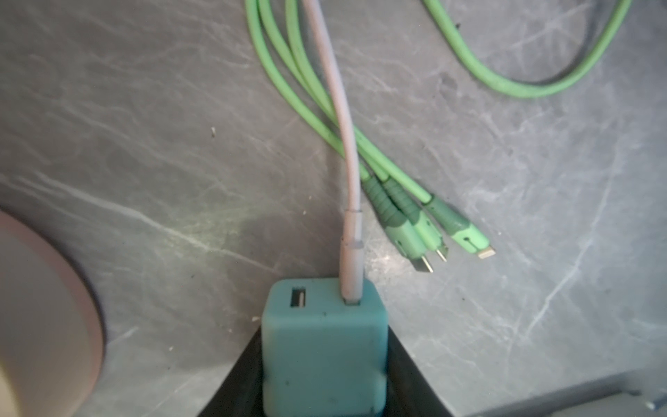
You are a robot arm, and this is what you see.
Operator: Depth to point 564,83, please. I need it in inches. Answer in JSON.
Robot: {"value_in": 3.3}
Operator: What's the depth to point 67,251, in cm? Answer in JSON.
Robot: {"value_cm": 8.4}
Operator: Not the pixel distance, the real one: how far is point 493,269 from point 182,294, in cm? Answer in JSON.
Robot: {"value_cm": 13.0}
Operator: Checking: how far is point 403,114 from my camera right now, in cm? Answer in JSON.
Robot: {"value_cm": 8.4}
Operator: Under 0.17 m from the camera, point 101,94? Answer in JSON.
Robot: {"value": true}
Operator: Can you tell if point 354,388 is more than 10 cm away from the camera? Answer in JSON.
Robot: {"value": false}
